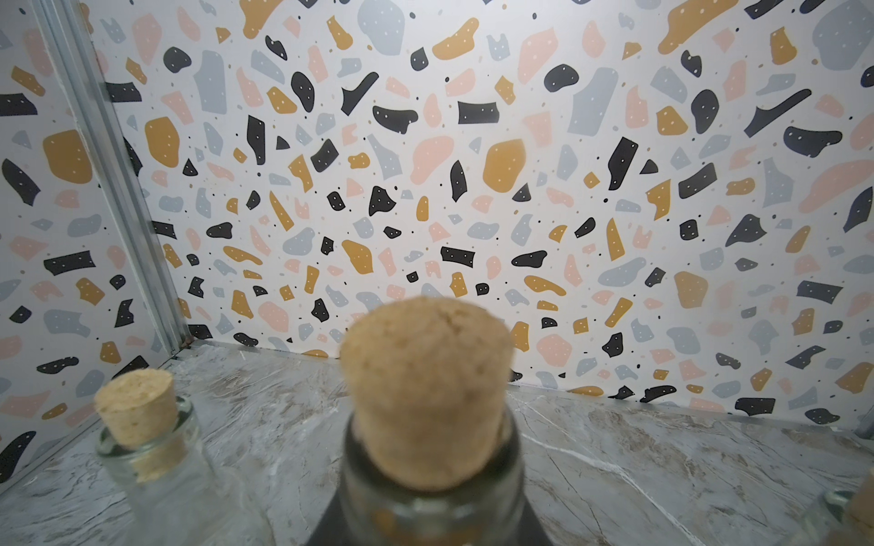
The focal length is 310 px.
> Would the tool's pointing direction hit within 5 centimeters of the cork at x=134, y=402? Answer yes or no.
no
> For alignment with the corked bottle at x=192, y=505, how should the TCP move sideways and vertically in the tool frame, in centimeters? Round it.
10 to the left and 5 down
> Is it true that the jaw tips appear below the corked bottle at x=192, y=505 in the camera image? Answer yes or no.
no
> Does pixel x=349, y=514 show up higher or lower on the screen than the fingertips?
lower
